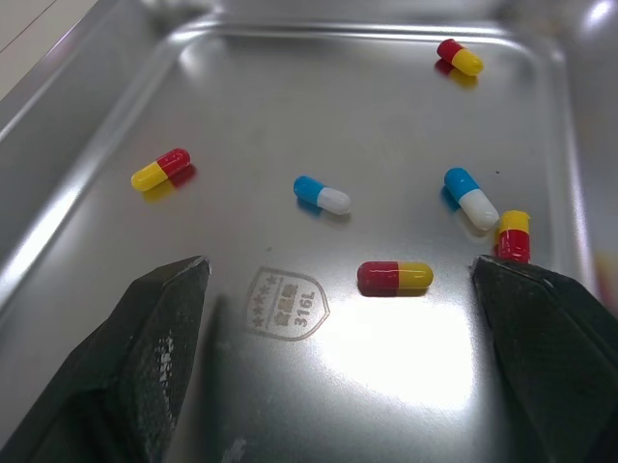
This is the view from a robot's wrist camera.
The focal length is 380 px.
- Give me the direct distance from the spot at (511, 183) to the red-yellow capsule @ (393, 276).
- 2.1 inches
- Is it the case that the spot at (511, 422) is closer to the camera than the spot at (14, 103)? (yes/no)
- Yes
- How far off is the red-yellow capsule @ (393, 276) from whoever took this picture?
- 4.0 inches
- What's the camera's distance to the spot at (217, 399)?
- 3.8 inches
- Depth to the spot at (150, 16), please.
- 6.9 inches
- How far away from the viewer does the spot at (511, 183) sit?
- 4.7 inches
